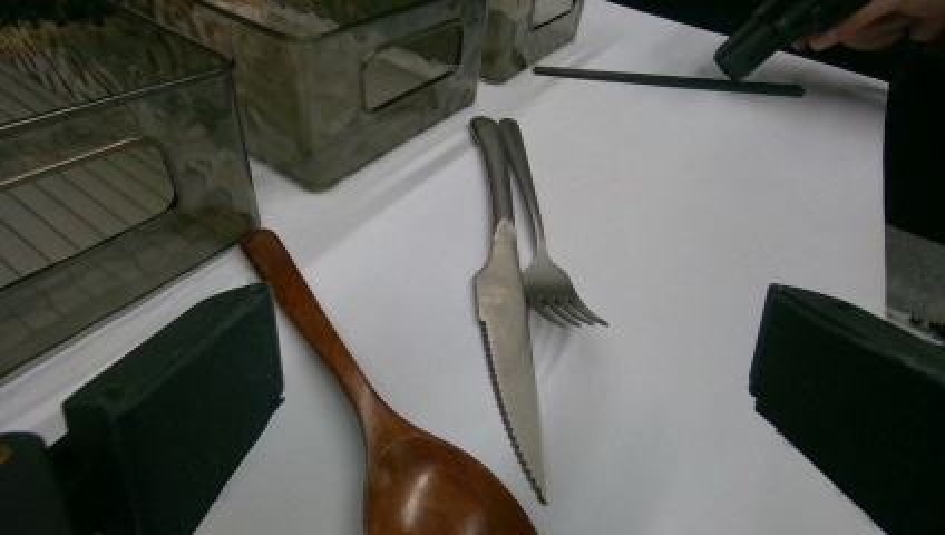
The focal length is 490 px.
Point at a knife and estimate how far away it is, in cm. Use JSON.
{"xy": [500, 295], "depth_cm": 20.8}
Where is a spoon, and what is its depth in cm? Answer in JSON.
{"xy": [435, 493], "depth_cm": 13.6}
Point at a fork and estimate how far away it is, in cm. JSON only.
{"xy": [553, 295], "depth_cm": 21.2}
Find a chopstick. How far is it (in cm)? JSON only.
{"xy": [758, 88], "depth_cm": 41.0}
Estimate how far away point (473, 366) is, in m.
0.18
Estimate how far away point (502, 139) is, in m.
0.30
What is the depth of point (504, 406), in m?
0.17
